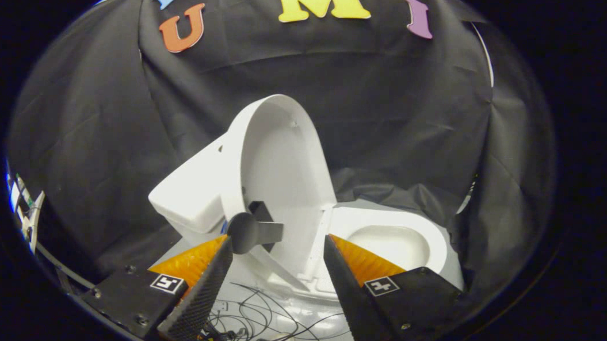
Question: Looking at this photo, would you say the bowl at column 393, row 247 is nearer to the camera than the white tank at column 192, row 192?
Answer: no

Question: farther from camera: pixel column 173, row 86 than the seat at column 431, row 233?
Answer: yes

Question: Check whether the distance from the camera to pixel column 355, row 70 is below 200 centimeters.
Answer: yes

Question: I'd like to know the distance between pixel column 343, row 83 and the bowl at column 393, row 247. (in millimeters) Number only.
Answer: 784

